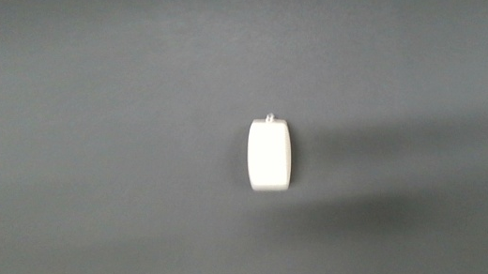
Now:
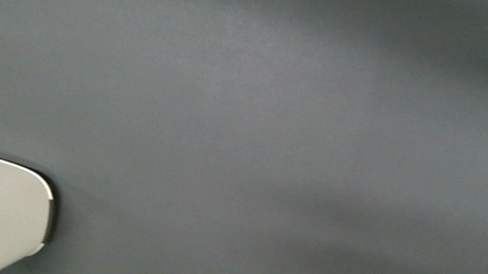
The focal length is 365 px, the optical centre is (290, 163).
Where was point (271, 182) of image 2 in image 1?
[308, 222]
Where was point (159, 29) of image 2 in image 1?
[75, 80]
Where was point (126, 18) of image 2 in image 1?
[26, 82]
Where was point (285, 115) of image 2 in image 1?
[291, 127]
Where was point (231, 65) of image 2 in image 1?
[190, 88]
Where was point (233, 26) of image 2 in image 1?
[170, 34]
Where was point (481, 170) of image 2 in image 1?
out of view
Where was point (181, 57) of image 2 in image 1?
[120, 105]
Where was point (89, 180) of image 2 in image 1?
out of view
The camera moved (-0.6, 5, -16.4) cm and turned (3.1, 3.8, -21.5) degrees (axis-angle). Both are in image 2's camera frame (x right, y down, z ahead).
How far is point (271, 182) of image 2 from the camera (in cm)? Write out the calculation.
Match in image 1: (308, 222)
Lens distortion: small
Without the rotation = (308, 222) rotated by (-3.1, -3.8, 21.5) degrees = (258, 240)
Parallax in y = 240 - 182 = 58 px
Pixels from centre = 240 - 163 = 77 px
Depth = (focal length * move down - pixels from centre * move ahead) / parallax = (365 * 5 - 77 * (-16.4)) / 58 = (1825 - (-1262.8)) / 58 = 3087.8 / 58 = 53.2 cm
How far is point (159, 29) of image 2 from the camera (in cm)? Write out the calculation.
Match in image 1: (75, 80)
Lens distortion: small
Without the rotation = (75, 80) rotated by (-3.1, -3.8, 21.5) degrees = (89, 19)
Parallax in x = 89 - 159 = -70 px
Pixels from centre = 89 - 290 = -201 px
Depth = (focal length * move right - pixels from centre * move ahead) / parallax = (365 * (-0.6) - (-201) * (-16.4)) / (-70) = (-219 - 3296.4) / (-70) = -3515.4 / (-70) = 50.2 cm
